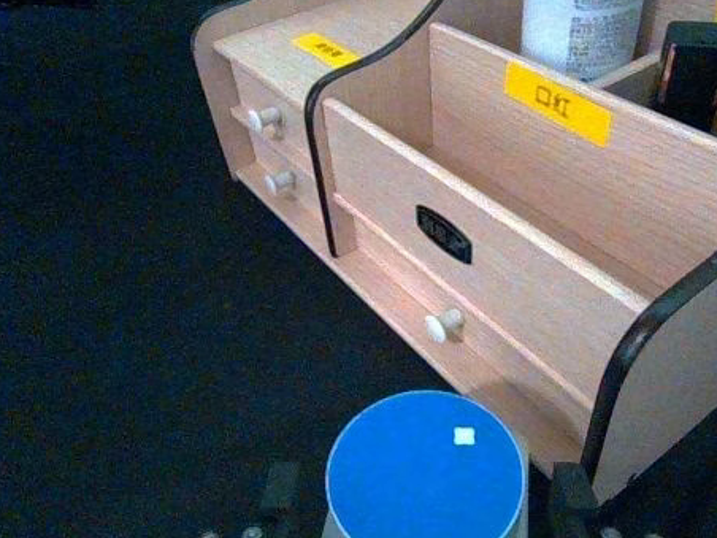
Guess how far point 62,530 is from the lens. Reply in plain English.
From the viewpoint of this photo, point 62,530 is 23.2 centimetres away.
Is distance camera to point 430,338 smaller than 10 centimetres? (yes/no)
no
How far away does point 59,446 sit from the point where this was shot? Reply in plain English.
Relative to the camera, point 59,446 sits at a depth of 26.0 centimetres.
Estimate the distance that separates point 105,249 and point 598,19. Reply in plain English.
Point 105,249 and point 598,19 are 27.2 centimetres apart.
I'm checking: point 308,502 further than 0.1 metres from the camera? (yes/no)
yes
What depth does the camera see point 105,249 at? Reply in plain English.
The distance between the lens and point 105,249 is 35.2 centimetres.
